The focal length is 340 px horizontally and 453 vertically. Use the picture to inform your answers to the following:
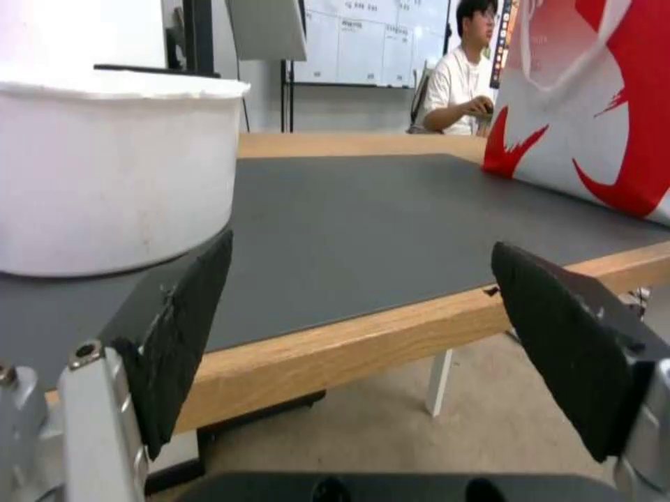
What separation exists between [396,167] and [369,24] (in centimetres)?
274.3

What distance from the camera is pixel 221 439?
114.9 centimetres

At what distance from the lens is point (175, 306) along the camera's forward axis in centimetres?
8.9

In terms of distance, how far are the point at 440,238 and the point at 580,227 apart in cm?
20.6

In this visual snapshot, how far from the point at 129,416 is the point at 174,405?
17 mm

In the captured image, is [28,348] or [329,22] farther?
[329,22]

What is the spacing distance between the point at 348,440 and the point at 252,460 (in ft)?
1.079

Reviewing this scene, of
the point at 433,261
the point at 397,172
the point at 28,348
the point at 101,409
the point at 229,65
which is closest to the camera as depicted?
the point at 101,409

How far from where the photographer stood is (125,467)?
0.059 meters

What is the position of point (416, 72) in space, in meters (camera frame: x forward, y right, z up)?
(3.308, 0.786, 1.322)

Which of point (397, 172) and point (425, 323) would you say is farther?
point (397, 172)

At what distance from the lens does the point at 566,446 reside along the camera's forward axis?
4.057 feet

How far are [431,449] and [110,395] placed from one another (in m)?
1.285

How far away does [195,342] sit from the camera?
0.101 meters

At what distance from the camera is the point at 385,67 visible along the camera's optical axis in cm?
313.7

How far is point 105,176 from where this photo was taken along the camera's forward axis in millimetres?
213

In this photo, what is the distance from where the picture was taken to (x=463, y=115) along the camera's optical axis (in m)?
1.937

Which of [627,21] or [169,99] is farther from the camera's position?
[627,21]

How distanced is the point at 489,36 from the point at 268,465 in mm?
2206

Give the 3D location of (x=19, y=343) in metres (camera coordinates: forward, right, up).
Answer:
(0.187, -0.177, -0.038)

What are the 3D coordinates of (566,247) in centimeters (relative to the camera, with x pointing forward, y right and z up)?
(36.7, 25.0, 0.5)

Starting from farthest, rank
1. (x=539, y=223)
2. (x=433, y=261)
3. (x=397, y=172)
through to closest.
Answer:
(x=397, y=172), (x=539, y=223), (x=433, y=261)

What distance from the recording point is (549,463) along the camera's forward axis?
3.830ft
